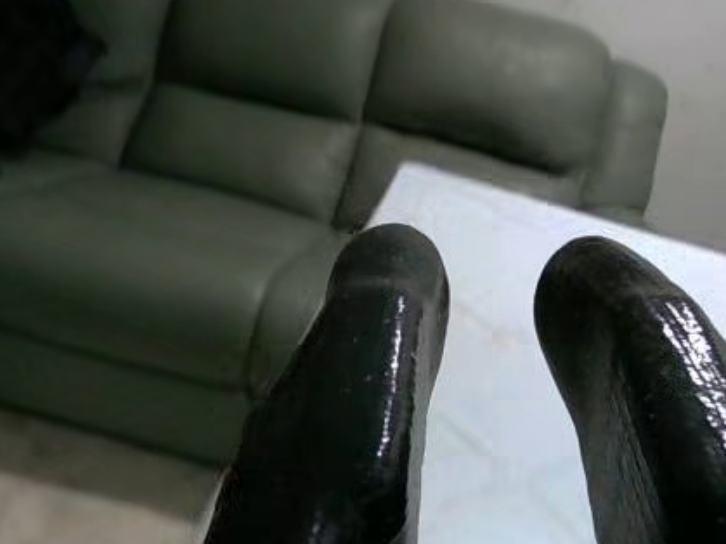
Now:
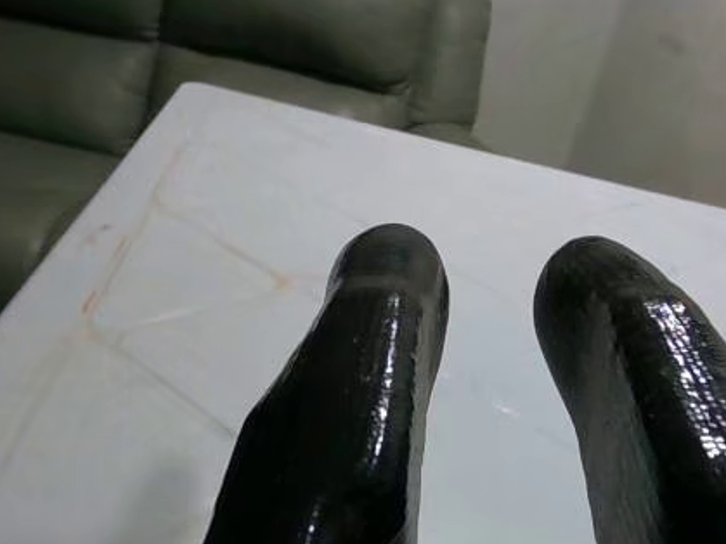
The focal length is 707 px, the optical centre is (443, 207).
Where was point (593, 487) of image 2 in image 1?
on the gripper
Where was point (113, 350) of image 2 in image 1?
hidden
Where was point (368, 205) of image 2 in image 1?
hidden
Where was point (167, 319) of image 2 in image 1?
hidden
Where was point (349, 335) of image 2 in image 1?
on the gripper
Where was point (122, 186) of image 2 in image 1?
hidden
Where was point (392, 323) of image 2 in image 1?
on the gripper
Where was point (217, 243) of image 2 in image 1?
hidden
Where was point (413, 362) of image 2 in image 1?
on the gripper
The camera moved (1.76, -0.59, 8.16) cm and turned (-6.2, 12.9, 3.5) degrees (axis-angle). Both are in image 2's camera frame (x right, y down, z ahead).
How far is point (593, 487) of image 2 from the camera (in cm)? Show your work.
In image 1: it moves with the camera, so can't triangulate
Estimated depth ≈ 8.3 cm
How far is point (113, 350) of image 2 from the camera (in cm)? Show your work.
In image 1: hidden, so can't triangulate
Estimated depth ≈ 31.3 cm
